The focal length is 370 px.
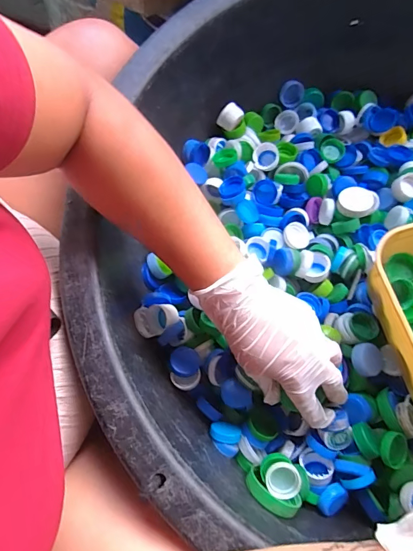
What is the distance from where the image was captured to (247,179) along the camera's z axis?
458mm

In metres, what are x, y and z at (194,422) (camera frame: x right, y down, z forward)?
(-0.012, 0.144, 0.366)

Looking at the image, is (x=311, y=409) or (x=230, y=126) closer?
(x=311, y=409)

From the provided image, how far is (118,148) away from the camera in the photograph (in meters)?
0.26

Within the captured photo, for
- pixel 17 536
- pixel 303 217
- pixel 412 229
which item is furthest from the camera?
pixel 303 217

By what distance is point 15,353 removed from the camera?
0.697ft

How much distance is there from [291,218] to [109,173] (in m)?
0.24

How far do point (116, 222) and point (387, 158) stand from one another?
0.39 m

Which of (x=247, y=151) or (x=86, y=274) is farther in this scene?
(x=247, y=151)

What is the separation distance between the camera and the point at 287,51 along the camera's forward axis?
465 millimetres

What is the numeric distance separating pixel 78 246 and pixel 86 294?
45 mm

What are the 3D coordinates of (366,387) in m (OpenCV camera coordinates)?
(0.164, 0.115, 0.382)

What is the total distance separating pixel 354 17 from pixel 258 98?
0.14 m

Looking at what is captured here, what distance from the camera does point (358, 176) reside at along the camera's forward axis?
48.1cm

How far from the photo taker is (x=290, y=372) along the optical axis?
0.31m

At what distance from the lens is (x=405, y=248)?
362mm

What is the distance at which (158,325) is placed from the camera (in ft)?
1.30

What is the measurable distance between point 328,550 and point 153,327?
0.23 metres

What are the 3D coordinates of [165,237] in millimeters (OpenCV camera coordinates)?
(-32, -29, 292)

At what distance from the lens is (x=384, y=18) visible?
45.1cm

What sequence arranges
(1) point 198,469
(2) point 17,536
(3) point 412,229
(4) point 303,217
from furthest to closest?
1. (4) point 303,217
2. (3) point 412,229
3. (1) point 198,469
4. (2) point 17,536

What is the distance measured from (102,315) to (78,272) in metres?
0.04

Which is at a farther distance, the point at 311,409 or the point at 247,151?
the point at 247,151
